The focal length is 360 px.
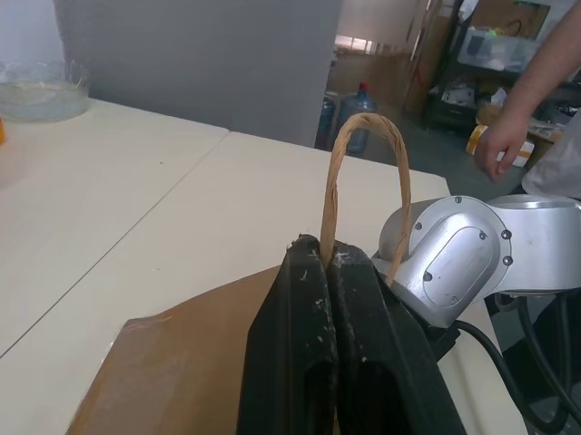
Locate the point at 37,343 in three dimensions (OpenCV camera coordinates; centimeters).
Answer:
(-19.6, 9.3, 27.3)

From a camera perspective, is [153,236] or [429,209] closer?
[429,209]

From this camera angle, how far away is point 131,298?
32.1cm

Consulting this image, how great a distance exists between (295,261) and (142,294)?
289 mm

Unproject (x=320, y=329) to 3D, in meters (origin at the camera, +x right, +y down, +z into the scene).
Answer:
(0.005, 0.018, 0.061)

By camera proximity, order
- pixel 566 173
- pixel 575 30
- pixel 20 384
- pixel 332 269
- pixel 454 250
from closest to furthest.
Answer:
pixel 332 269 < pixel 454 250 < pixel 20 384 < pixel 575 30 < pixel 566 173

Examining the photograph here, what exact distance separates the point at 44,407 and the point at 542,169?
977 millimetres

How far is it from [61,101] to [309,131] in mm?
494

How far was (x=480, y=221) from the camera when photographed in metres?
0.188

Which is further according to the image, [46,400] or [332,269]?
[46,400]

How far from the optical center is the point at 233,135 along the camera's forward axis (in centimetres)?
67.2

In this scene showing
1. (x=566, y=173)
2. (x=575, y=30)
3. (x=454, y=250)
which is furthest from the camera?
(x=566, y=173)

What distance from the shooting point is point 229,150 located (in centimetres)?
60.9

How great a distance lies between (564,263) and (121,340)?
305 mm

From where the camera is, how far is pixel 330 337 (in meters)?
0.060

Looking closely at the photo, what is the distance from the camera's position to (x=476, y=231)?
0.187 m

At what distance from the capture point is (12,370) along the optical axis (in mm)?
254

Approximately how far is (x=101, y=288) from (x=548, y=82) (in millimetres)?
730

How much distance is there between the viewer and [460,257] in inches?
7.25

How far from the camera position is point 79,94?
66.1cm

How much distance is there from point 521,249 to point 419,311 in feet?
0.214

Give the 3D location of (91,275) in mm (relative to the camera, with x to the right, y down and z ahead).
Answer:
(-190, 50, 338)

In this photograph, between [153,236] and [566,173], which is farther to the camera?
[566,173]
